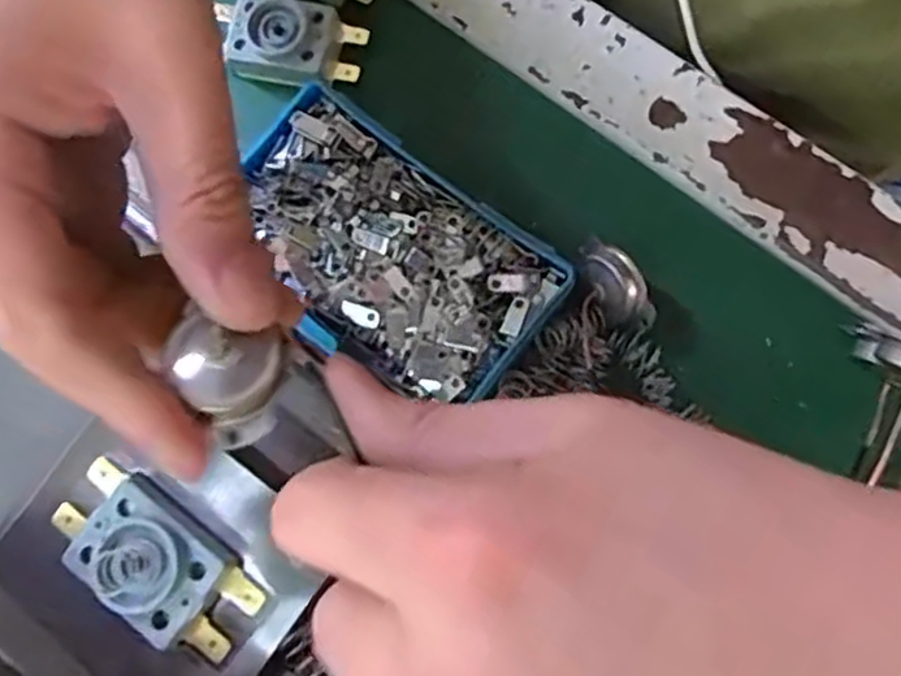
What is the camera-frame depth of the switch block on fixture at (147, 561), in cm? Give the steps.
Edges: (59, 503), (230, 655)
Physical span parallel to the image plane ≈ 6.1 cm
Span in pixels = sqrt((230 - 59)^2 + (655 - 503)^2) = 229 px
Focal length ≈ 820 px
Distance from the camera = focal length * physical span / span in pixels = 820 * 6.1 / 229 = 21.8 cm
